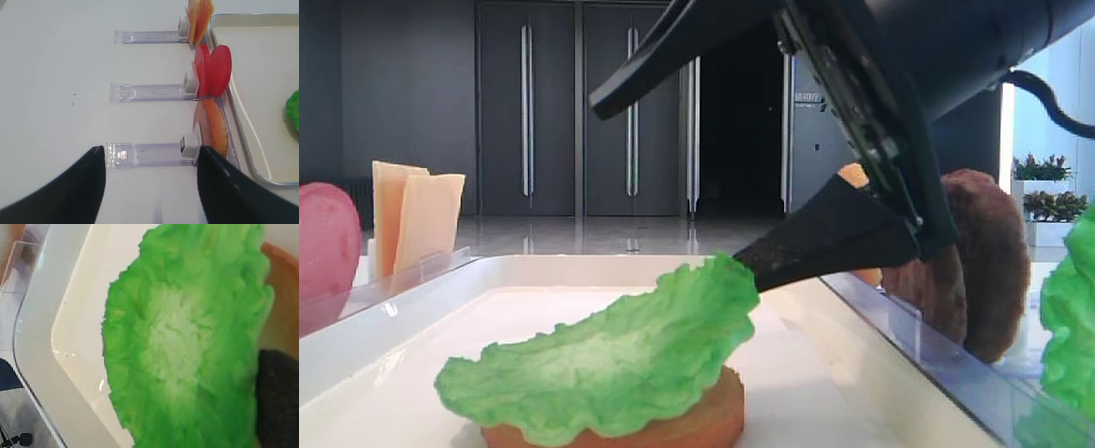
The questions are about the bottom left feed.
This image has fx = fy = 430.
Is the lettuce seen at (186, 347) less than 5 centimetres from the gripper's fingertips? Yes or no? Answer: yes
